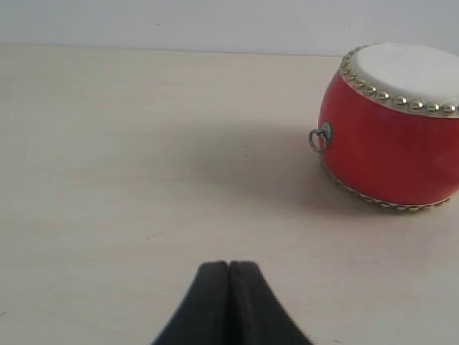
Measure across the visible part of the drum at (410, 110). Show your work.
True span ≈ 14.2 cm
Endpoints: (375, 202), (434, 49)
Apparent span = sqrt((434 - 375)^2 + (202 - 49)^2) = 164 px
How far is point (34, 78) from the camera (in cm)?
57.0
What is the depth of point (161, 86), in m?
0.575
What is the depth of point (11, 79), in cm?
56.4
